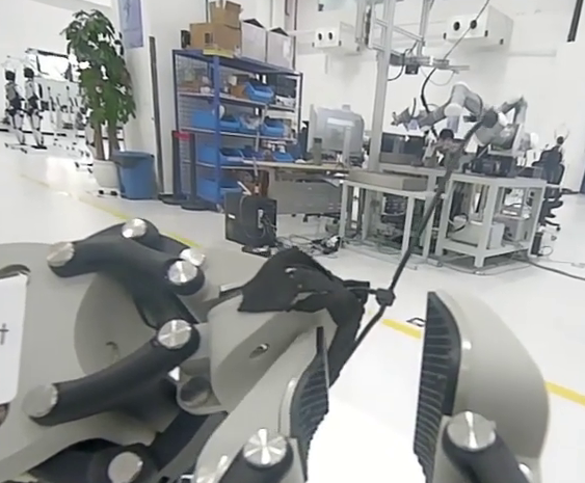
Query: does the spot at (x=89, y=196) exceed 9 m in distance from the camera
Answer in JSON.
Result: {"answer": false}
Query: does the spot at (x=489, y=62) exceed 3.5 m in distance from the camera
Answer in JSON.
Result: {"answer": true}
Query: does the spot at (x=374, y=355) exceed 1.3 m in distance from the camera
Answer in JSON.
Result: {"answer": true}
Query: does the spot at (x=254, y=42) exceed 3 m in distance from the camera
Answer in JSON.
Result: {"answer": true}
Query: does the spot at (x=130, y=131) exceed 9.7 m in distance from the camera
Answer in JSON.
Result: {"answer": false}
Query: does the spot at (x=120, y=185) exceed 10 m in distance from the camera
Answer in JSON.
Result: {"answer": false}
